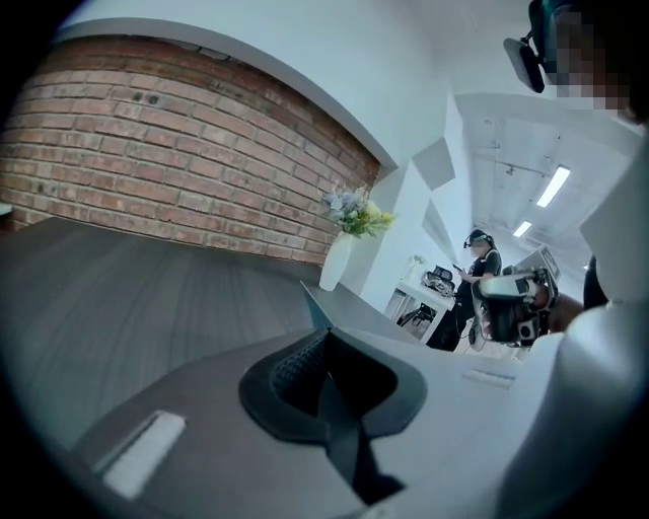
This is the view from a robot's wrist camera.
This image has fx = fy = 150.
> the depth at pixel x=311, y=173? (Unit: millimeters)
615 mm
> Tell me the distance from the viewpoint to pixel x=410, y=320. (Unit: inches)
93.1 in
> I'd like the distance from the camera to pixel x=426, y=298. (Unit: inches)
42.6 in
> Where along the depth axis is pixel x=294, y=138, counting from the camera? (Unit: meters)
0.512 m
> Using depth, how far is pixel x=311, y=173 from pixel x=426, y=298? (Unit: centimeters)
119.6 cm
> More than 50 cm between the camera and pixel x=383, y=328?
no
